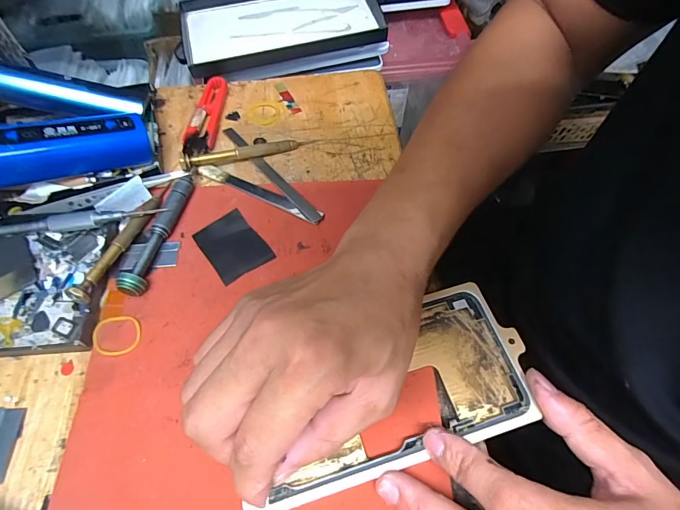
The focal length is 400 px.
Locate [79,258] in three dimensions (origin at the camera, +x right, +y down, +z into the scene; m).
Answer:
(-0.180, 0.002, 0.273)

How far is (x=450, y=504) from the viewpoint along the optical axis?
0.597 ft

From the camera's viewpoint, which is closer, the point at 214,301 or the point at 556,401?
the point at 556,401

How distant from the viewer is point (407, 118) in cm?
50.6

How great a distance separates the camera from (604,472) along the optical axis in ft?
0.652

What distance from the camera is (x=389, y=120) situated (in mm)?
345

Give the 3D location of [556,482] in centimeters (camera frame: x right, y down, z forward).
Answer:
(11.7, 12.3, 21.5)

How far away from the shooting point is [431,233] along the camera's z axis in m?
0.223

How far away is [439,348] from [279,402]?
115mm

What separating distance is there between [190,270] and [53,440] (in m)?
0.119

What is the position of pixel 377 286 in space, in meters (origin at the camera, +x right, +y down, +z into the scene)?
(0.019, 0.016, 0.196)

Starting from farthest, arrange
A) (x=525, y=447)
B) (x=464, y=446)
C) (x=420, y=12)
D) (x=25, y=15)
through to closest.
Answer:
(x=25, y=15) > (x=420, y=12) > (x=525, y=447) > (x=464, y=446)

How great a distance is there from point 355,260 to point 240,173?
0.506 ft

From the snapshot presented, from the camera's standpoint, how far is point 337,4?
0.412 metres

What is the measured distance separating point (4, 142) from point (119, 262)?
10.1 centimetres

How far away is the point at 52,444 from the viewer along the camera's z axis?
8.60 inches

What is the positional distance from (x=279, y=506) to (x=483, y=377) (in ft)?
0.421

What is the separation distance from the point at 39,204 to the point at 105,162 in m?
0.055

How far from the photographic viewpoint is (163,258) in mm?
270

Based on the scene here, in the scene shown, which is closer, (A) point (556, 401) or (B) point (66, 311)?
(A) point (556, 401)

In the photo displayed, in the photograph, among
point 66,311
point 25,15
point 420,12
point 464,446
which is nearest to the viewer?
point 464,446

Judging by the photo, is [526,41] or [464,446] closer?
[464,446]

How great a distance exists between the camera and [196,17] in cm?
40.0
